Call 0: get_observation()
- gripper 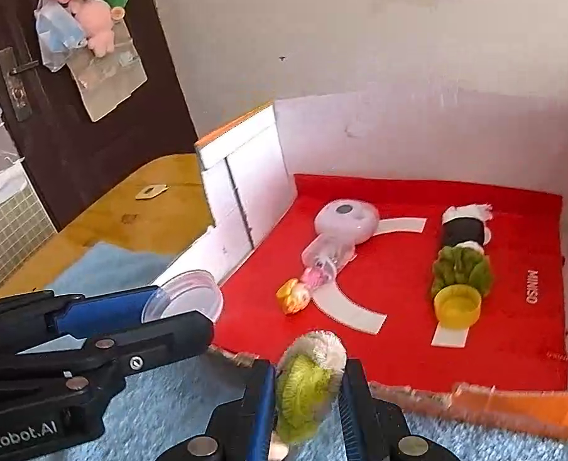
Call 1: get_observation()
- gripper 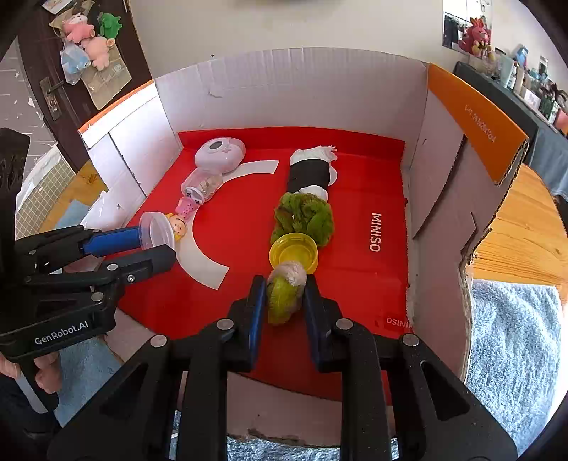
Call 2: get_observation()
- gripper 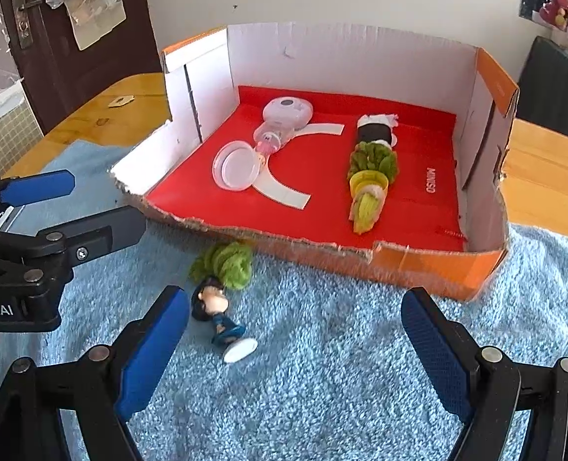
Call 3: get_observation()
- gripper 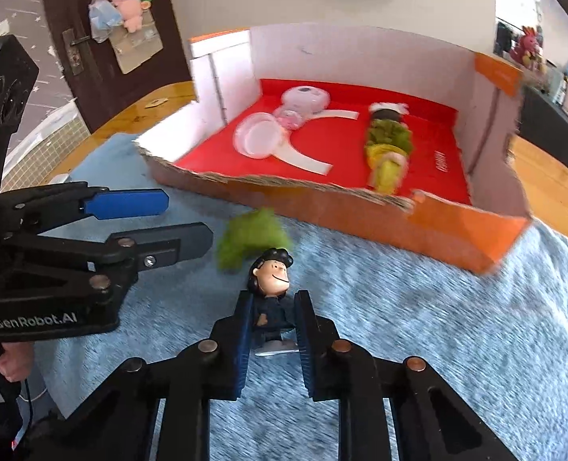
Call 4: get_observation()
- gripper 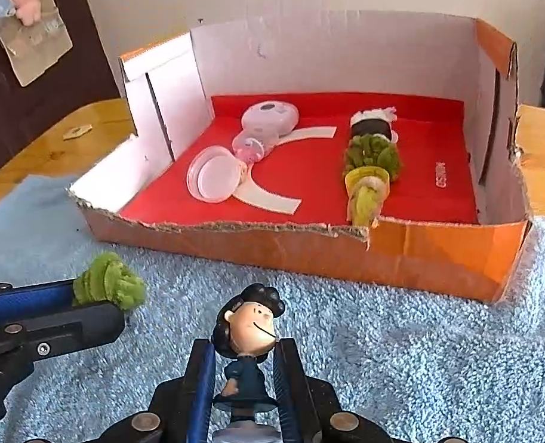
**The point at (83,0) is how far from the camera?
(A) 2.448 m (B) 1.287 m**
(B) 1.287 m

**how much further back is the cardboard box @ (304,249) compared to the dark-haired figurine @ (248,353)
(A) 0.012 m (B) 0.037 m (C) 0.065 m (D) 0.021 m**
(C) 0.065 m

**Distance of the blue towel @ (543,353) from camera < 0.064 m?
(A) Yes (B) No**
(B) No

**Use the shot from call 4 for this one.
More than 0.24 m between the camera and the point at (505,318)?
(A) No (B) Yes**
(A) No

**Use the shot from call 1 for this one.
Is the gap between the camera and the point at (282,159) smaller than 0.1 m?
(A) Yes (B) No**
(B) No

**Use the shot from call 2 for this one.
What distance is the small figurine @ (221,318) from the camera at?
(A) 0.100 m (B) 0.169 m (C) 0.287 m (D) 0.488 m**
(B) 0.169 m

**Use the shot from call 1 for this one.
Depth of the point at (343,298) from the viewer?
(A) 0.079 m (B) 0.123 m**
(B) 0.123 m

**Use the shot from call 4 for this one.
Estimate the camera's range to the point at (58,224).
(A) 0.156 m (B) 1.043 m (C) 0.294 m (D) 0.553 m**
(C) 0.294 m

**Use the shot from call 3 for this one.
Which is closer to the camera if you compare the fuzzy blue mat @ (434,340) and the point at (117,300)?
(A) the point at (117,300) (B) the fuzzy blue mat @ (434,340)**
(A) the point at (117,300)

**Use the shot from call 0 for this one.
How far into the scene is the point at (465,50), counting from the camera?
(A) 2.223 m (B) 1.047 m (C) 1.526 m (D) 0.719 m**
(B) 1.047 m

